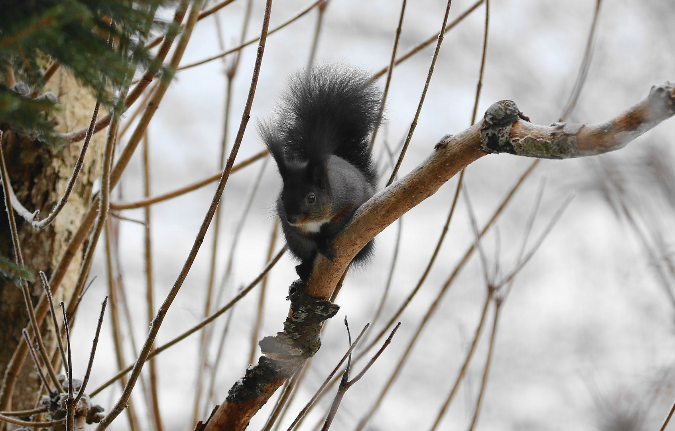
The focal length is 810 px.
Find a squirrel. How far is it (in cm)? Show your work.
Location: (323, 157)
Endpoints: (307, 279), (331, 66)
Size in the image = √((331 − 307)² + (279 − 66)²) = 214 px
Actual size ≈ 23.0 cm
Depth = focal length × actual size / size in the image = 810 × 23.0 / 214 = 87.1 cm
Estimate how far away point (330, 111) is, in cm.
85.1
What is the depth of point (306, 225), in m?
0.872
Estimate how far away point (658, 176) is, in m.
0.852
